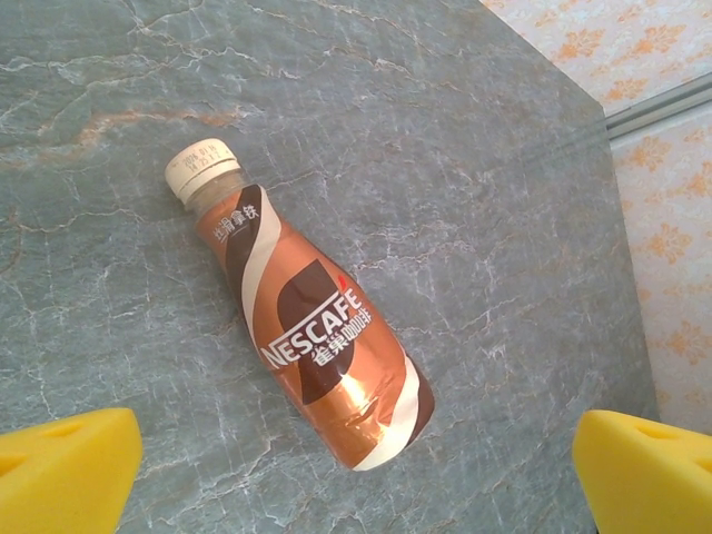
With respect to the brown Nescafe bottle, the cream cap located at [208, 158] is positioned to the left in the frame.
In image terms, the vertical direction the brown Nescafe bottle must move to reach the cream cap located at [208, 158] is up.
